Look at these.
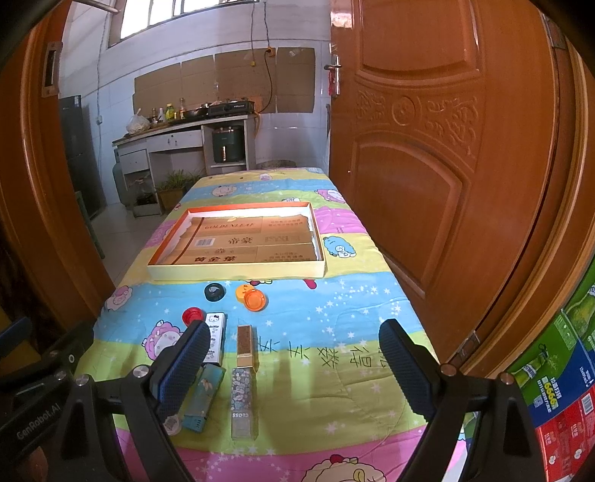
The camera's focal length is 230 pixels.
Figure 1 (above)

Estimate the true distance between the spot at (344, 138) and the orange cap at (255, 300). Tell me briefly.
Estimated: 782 mm.
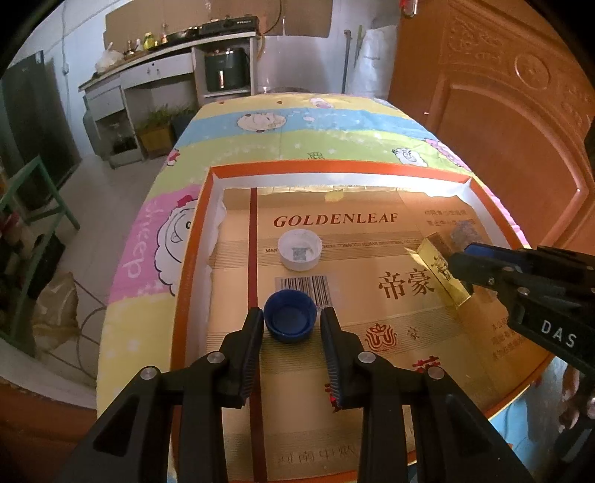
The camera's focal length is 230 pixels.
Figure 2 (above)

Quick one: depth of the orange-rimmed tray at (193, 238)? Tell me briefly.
Around 145 mm.
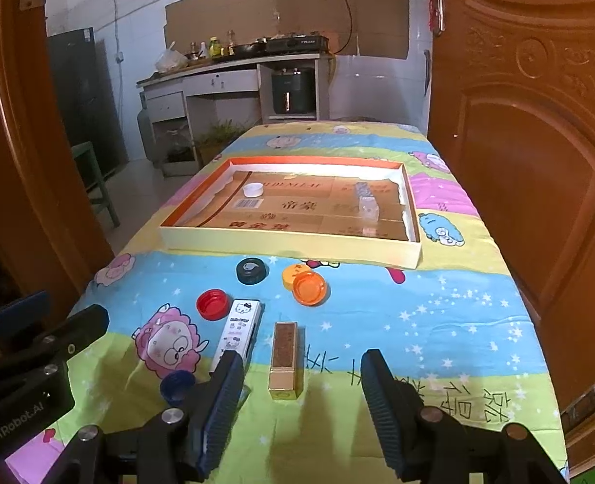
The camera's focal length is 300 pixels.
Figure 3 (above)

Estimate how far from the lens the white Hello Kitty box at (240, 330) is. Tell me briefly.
Maybe 237 mm.
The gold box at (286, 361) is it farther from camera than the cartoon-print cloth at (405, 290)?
No
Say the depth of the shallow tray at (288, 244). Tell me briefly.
The shallow tray at (288, 244) sits about 312 mm away.
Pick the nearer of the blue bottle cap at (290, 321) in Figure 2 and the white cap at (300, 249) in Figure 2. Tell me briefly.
The blue bottle cap.
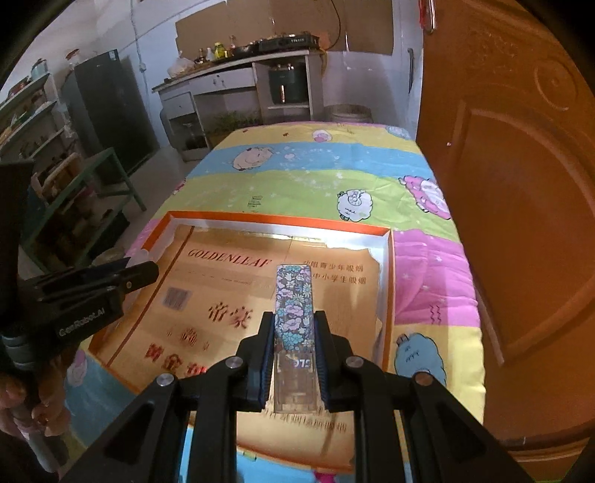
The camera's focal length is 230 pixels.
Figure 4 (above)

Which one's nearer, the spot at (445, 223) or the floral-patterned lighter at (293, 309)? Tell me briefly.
Should be the floral-patterned lighter at (293, 309).
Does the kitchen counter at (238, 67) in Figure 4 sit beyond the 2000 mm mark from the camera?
No
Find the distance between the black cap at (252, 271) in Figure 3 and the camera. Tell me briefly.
296 mm from the camera.
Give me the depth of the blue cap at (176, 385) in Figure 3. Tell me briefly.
195 mm or so.
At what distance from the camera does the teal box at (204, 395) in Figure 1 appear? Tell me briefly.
193 mm or so.
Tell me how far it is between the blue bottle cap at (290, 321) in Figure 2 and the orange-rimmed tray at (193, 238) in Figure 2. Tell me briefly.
Just about 84 mm.
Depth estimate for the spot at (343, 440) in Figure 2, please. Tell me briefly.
Roughly 85 mm from the viewpoint.
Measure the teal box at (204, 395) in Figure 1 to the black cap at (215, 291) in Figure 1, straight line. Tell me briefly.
Estimated: 161 mm.
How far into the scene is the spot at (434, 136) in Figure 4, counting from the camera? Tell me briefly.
Approximately 477 mm.
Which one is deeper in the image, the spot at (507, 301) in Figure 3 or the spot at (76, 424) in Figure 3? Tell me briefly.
It's the spot at (507, 301) in Figure 3.
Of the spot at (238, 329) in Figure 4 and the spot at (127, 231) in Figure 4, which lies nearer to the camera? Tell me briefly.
Pretty sure it's the spot at (238, 329) in Figure 4.
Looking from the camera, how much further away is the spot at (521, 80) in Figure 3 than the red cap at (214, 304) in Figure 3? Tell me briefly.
Around 154 mm, I think.
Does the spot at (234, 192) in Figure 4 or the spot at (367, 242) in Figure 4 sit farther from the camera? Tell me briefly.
The spot at (234, 192) in Figure 4, I'd say.
